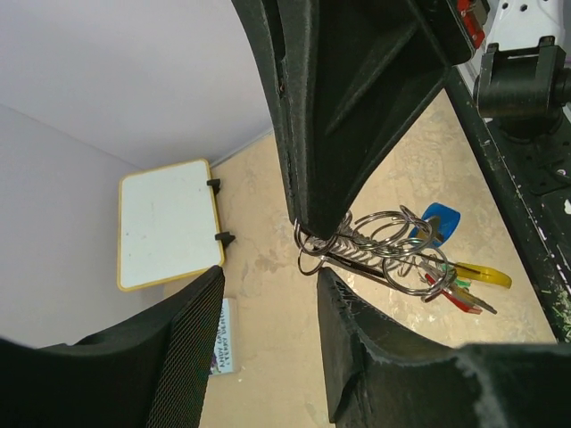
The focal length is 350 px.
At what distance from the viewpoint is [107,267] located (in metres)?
0.74

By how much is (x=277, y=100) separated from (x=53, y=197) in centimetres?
75.7

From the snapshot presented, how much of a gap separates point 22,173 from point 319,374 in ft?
2.21

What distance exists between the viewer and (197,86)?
27.91 inches

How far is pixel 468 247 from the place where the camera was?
462 mm

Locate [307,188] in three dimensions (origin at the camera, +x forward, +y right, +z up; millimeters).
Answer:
(117, 6, 10)

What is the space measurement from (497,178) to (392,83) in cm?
42.9

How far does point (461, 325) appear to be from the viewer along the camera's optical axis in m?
0.44

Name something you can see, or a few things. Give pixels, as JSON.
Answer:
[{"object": "keys", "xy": [459, 278]}, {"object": "keyring", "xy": [384, 245]}]

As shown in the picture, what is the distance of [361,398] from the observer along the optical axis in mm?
67

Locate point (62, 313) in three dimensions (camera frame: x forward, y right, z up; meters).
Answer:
(0.641, -0.424, -0.180)

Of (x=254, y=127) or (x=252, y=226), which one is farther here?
(x=254, y=127)

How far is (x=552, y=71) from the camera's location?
1.093ft

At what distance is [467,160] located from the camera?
1.634 ft

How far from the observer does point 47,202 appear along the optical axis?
69.1 centimetres

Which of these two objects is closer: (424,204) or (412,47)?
(412,47)

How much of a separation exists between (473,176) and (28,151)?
0.82m
